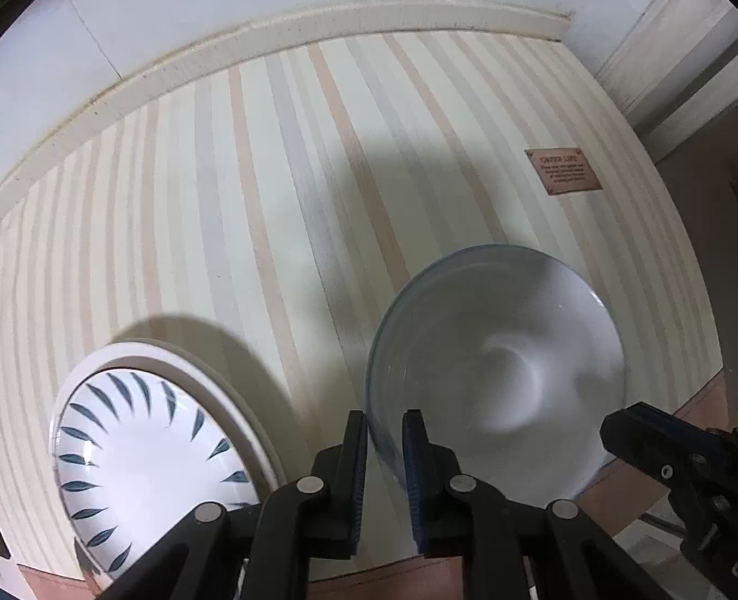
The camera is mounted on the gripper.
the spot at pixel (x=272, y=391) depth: 205 millimetres
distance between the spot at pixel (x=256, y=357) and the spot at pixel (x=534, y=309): 169 millimetres
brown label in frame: YES
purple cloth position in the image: not found
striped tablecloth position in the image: (x=281, y=219)
